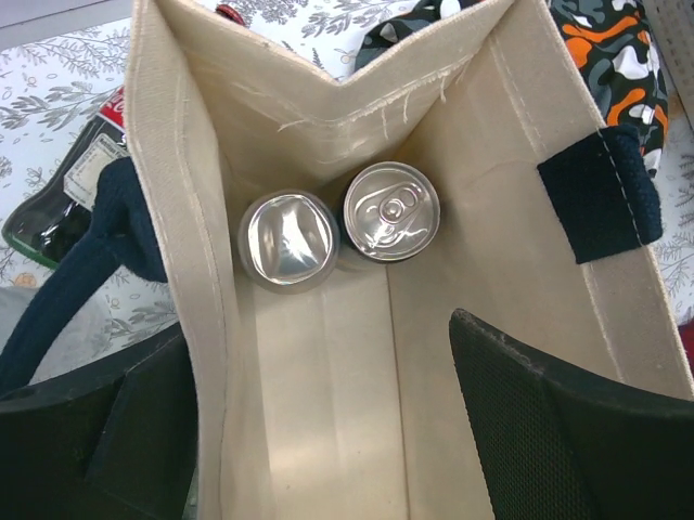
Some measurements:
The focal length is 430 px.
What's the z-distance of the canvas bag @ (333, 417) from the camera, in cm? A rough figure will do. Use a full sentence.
The canvas bag @ (333, 417) appears at a camera distance of 36 centimetres.

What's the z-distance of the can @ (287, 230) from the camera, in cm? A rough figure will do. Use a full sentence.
The can @ (287, 230) appears at a camera distance of 22 centimetres.

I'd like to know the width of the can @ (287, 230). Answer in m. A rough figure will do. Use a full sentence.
The breadth of the can @ (287, 230) is about 0.05 metres.

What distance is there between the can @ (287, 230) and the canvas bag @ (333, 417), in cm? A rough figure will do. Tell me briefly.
Straight-line distance, the can @ (287, 230) to the canvas bag @ (333, 417): 21 centimetres.

